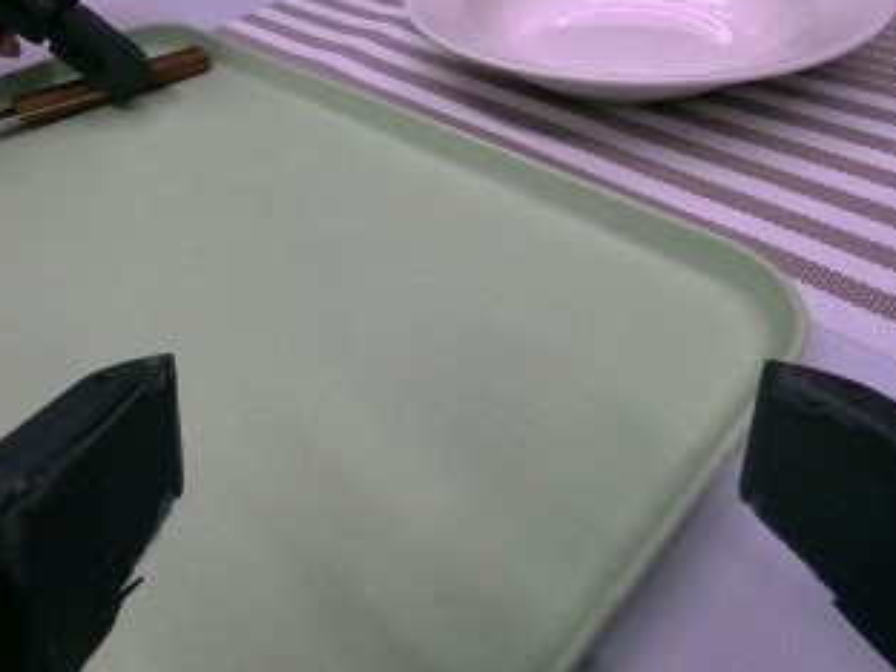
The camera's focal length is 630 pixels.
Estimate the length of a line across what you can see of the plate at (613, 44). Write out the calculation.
Physical size ≈ 15.4 cm
Edges: (440, 44), (860, 44)
Apparent size = 860 - 440 = 420 px
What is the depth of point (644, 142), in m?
0.26
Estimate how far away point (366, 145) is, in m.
0.27
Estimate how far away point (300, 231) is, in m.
0.23
